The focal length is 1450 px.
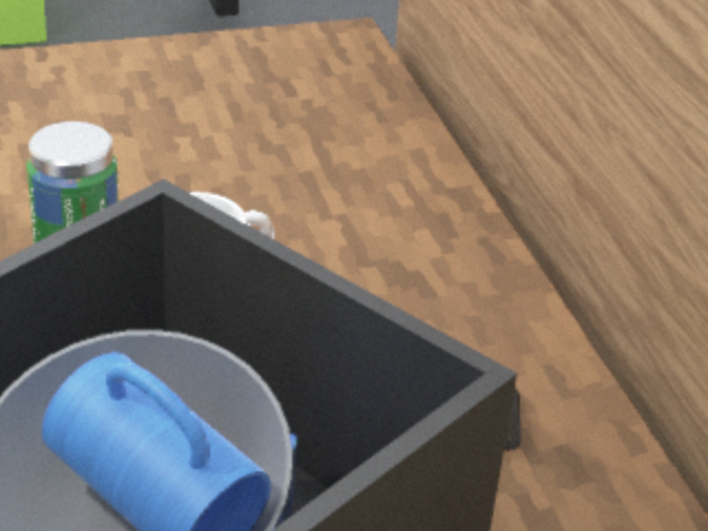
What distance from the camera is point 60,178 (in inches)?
42.47

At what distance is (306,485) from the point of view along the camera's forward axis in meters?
0.999

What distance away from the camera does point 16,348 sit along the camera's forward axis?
3.072 feet

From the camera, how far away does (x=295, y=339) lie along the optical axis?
0.955 meters

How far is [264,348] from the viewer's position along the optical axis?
982mm

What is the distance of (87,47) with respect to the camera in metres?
1.529

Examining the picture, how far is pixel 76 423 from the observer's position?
0.777 m

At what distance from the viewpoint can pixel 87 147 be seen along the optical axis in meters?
1.090
